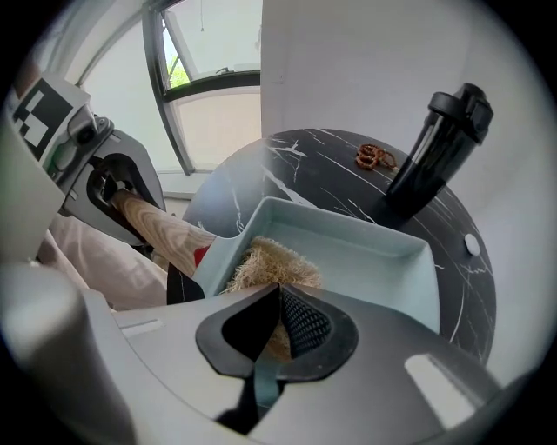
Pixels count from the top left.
the pale pan at pixel (375, 252) camera range - 134 mm
the spot at (317, 144) camera range - 307 mm
the spot at (239, 106) camera range - 767 mm
